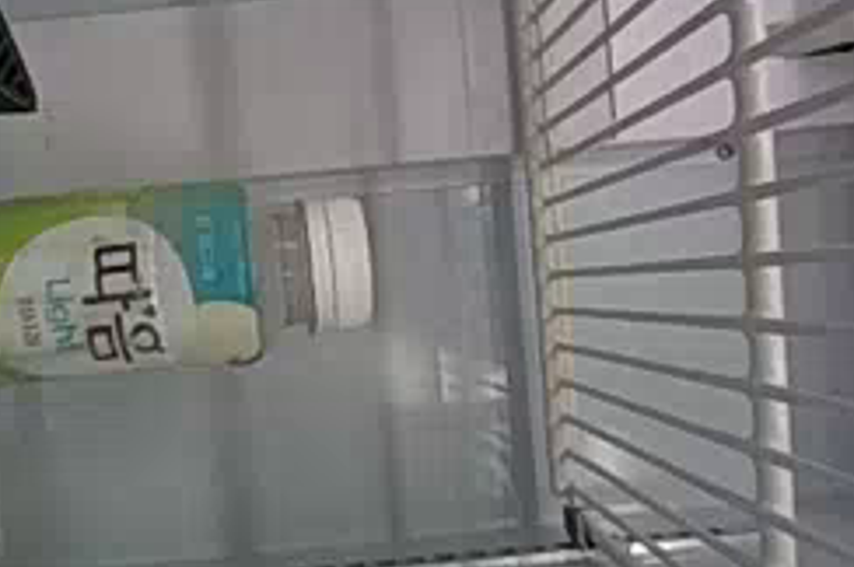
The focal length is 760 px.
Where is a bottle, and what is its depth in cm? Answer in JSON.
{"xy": [33, 288], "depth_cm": 20.5}
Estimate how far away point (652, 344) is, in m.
0.383
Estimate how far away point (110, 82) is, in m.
0.362
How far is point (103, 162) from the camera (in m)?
0.366
